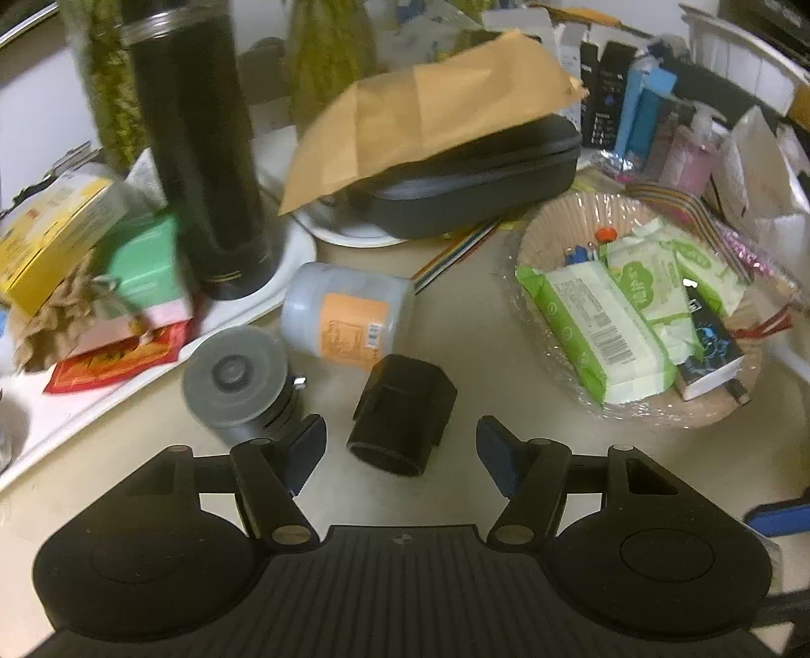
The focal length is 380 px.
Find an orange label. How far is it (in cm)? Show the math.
Location: (353, 323)
Opposite edges: (345, 363), (357, 297)
Apparent span = √((357 - 345)² + (363 - 297)²) = 67 px
Physical span ≈ 3.5 cm
Depth = focal length × physical span / apparent span = 380 × 3.5 / 67 = 19.9 cm
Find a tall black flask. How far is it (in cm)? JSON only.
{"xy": [212, 234], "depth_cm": 21.5}
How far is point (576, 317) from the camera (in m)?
0.198
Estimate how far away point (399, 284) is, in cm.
19.4
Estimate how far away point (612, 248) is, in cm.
24.9
